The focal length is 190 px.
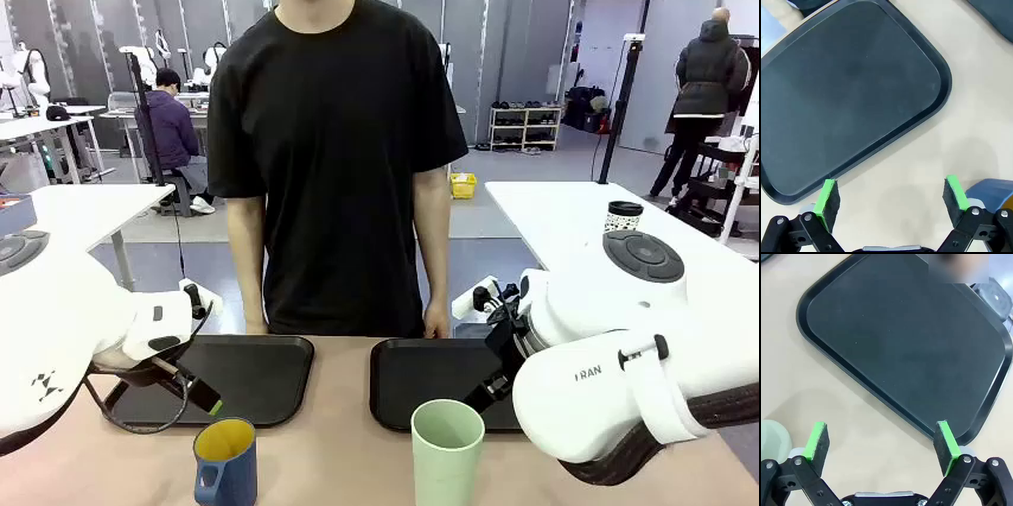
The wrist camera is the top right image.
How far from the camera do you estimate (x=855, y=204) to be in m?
0.247

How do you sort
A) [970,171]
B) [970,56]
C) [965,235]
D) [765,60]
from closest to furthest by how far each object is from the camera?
[965,235]
[970,171]
[970,56]
[765,60]

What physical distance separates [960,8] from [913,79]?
17.0 centimetres

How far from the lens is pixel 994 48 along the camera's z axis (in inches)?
10.02

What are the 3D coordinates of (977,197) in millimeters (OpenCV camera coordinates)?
(97, 77, 178)

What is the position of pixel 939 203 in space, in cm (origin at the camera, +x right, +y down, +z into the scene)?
(7.0, 10.4, 23.4)

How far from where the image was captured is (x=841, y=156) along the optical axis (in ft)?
0.837

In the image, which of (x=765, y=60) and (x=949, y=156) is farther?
(x=765, y=60)

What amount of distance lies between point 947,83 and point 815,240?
231 mm

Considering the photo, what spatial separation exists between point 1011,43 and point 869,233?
0.377 m

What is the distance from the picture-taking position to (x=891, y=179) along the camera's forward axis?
0.246 meters

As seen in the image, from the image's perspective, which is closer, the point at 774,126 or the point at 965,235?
the point at 965,235

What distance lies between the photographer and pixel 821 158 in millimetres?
258

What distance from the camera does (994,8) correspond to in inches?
10.30

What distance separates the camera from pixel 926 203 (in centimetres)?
23.6

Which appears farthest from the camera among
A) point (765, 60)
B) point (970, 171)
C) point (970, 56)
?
point (765, 60)

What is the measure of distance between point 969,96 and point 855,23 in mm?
216

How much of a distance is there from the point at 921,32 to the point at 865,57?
0.319 ft

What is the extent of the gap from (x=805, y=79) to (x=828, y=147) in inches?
4.63

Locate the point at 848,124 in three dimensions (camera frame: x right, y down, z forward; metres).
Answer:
(-0.053, -0.003, 0.260)

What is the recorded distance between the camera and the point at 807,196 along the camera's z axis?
24.2cm

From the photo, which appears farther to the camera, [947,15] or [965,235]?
[947,15]

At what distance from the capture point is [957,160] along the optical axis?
23.9cm
